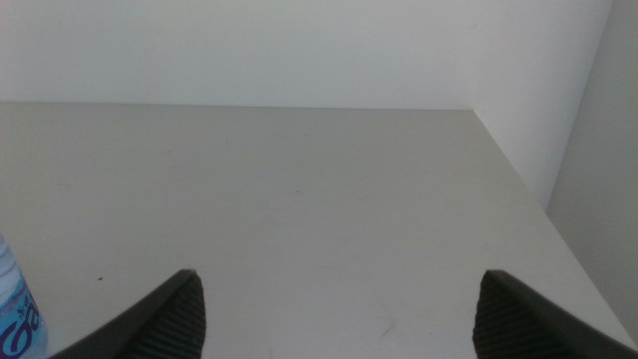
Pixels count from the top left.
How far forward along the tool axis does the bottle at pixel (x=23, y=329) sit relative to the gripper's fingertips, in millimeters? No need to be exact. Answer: Around 100 mm forward.
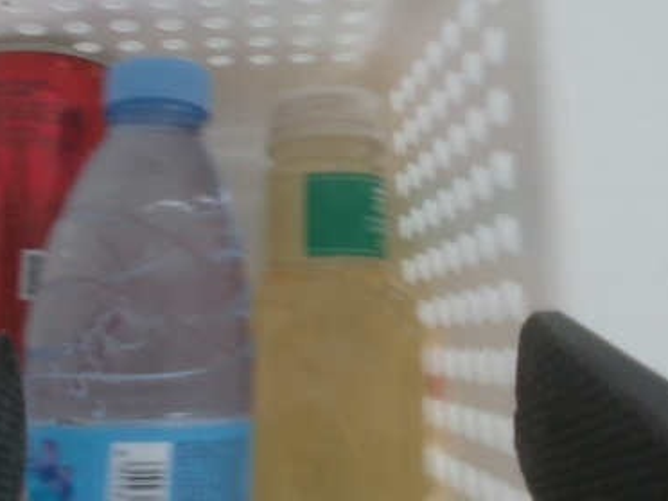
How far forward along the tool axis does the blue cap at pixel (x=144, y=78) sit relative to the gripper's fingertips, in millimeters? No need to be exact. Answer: Around 131 mm forward.
